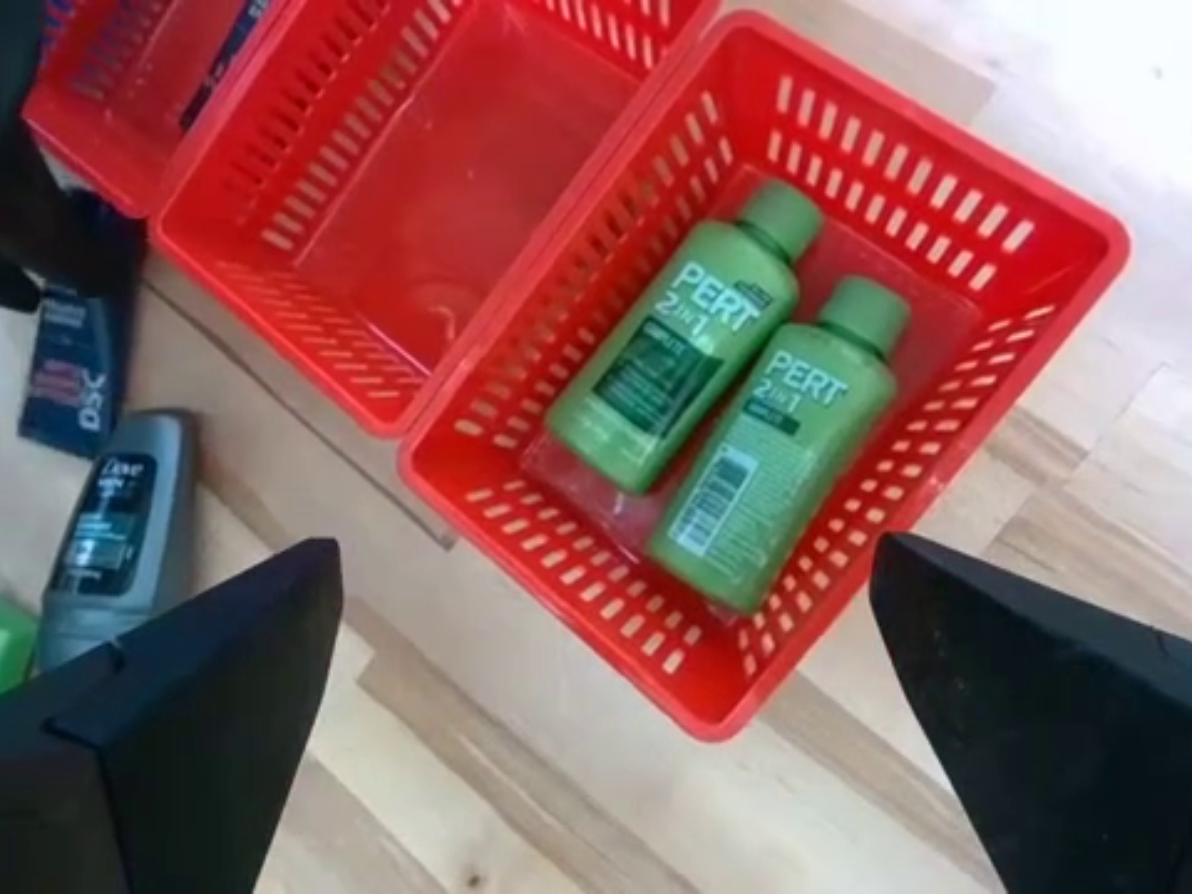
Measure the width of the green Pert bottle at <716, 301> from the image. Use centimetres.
3.5 centimetres
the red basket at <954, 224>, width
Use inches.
6.0 inches
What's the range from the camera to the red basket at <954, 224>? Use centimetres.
21.5 centimetres
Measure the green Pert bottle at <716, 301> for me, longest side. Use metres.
0.098 metres
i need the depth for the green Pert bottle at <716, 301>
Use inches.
9.1 inches
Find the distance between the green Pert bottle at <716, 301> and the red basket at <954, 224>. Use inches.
2.6 inches
